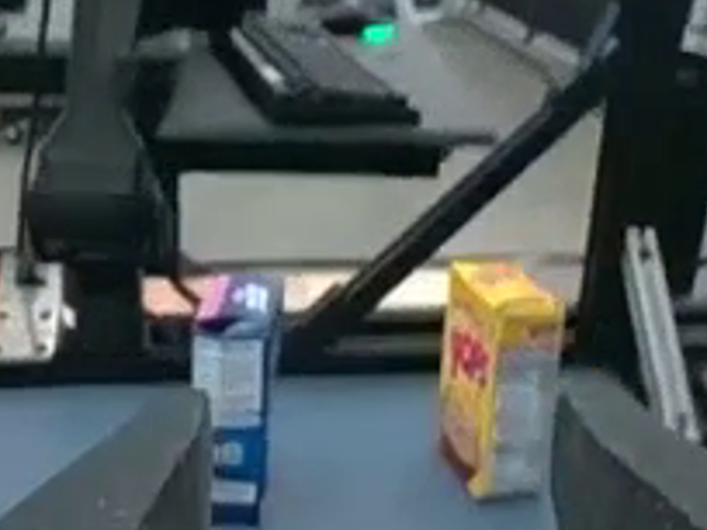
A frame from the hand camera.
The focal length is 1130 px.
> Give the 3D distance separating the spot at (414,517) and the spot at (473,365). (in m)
Around 0.094 m.
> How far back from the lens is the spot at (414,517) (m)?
Approximately 0.643 m.
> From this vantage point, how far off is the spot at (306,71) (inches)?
The spot at (306,71) sits about 48.5 in away.
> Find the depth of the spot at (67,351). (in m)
Somewhere near 0.754 m.
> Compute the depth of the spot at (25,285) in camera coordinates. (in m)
It's roughly 0.842 m from the lens.
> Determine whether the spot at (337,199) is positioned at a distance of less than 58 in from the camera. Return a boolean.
False
